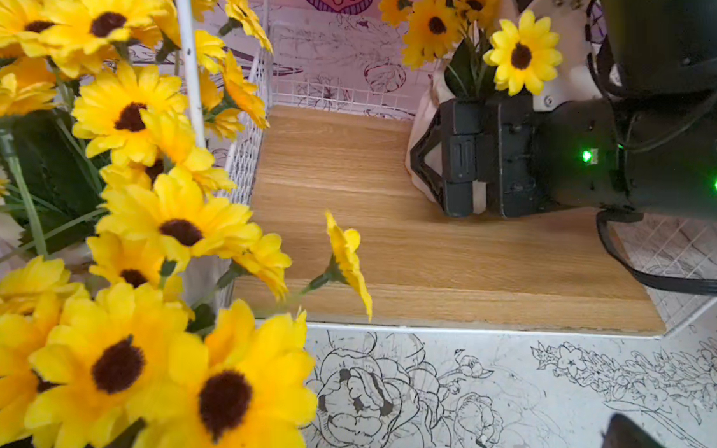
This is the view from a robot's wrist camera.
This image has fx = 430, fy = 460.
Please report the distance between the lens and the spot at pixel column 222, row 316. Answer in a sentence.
I'd say 10.0 centimeters.
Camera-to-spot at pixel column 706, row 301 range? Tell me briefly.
31.0 centimeters or so.
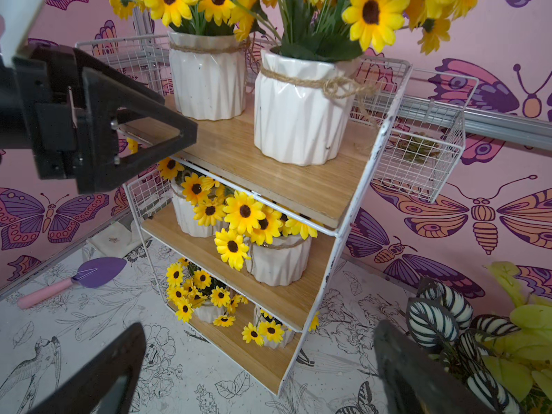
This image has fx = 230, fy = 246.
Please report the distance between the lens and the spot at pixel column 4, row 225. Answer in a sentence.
I'd say 51.6 centimeters.
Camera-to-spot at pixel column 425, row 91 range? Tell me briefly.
43.5 centimeters or so.
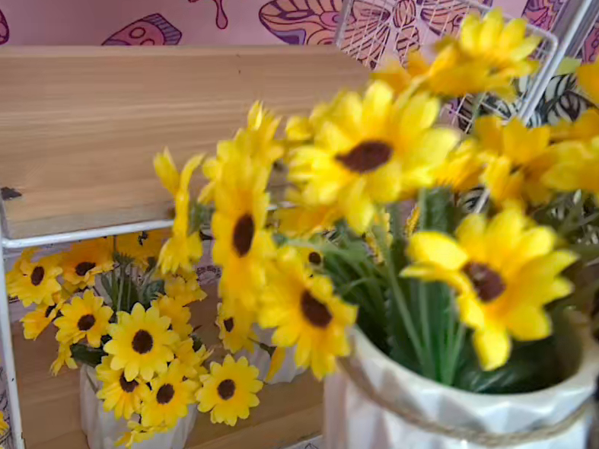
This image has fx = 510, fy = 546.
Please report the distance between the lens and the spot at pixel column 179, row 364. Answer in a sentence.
I'd say 28.8 centimeters.
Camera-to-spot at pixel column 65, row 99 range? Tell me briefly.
28.5 centimeters or so.
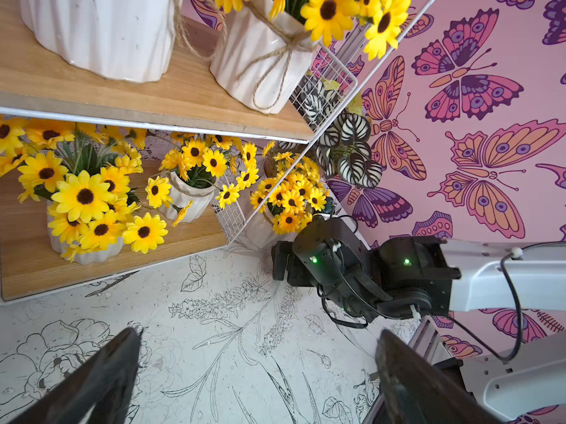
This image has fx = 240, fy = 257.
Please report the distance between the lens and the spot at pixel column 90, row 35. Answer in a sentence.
I'd say 12.3 centimeters.
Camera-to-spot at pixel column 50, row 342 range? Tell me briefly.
23.1 centimeters or so.
